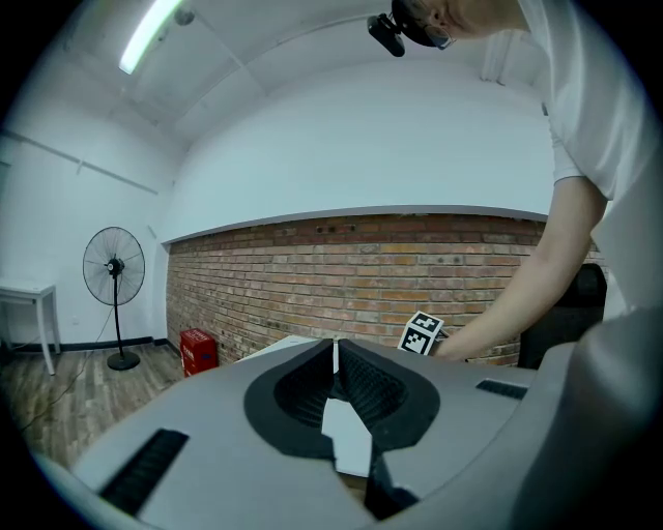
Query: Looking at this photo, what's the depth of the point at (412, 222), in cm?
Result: 73.6 centimetres
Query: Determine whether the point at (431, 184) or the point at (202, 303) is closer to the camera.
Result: the point at (431, 184)
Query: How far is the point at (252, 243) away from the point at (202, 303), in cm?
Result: 78.1 centimetres
